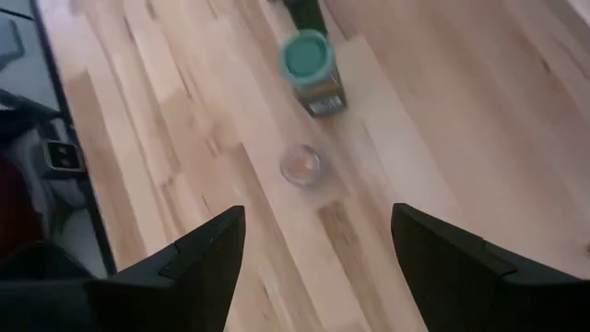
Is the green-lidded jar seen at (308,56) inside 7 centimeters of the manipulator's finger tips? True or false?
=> false
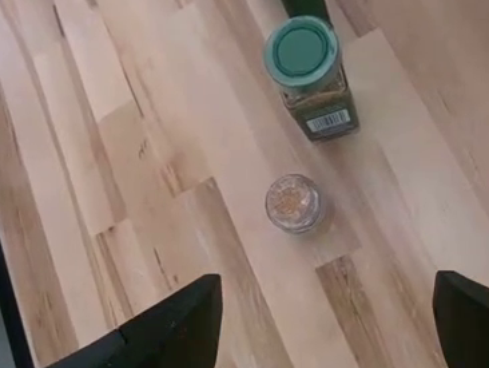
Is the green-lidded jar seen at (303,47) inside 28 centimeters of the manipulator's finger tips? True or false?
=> true
